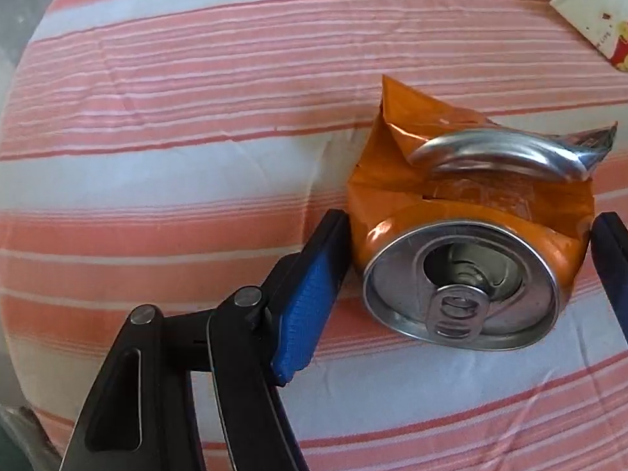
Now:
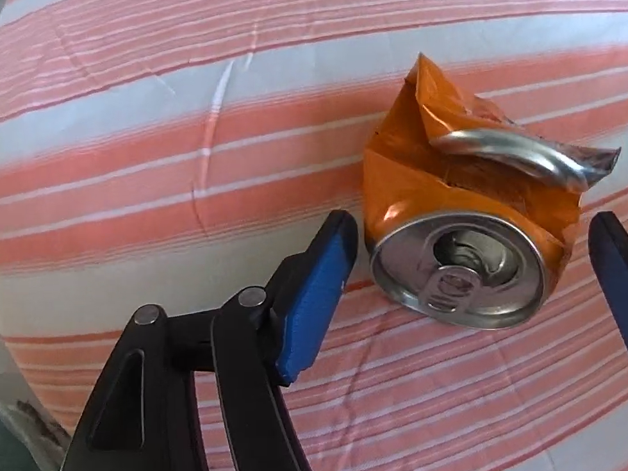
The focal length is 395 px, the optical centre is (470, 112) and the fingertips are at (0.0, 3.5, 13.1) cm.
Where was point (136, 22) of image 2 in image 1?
[207, 67]
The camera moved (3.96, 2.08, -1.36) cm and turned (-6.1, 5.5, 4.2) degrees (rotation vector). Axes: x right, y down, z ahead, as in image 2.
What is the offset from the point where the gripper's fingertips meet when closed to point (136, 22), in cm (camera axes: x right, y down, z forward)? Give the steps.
Match in image 1: (207, 67)
Lens distortion: too large to triangulate
Depth ≈ 14.4 cm
Right of the camera ≈ -17.1 cm
Down from the camera ≈ -4.6 cm
Offset = (right, down, depth) - fingertips = (-17.1, -4.6, 14.4) - (0.0, 3.5, 13.1) = (-17.1, -8.1, 1.3) cm
Between the fingers? no
